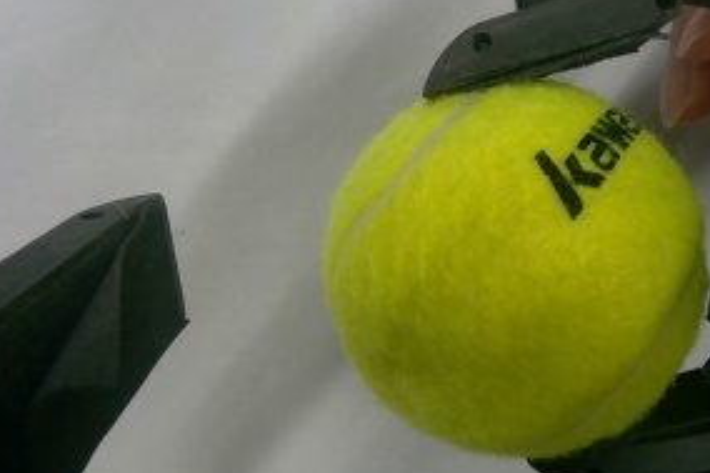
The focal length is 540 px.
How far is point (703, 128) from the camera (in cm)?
18.3
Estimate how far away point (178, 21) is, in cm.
14.7
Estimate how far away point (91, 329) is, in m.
0.07
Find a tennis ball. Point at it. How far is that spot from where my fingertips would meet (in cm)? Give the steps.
Where the fingertips would meet: pixel (446, 224), depth ≈ 10.8 cm
Tennis ball: pixel (516, 279), depth ≈ 8.0 cm
Ahead = object depth - fingertip depth = 8.0 - 10.8 = -2.8 cm
Right of the fingertips ≈ 0.9 cm
Down from the fingertips ≈ 0.9 cm
Total distance = √(ahead² + right² + down²) = √((-2.8)² + 0.9² + 0.9²) = 3.1 cm
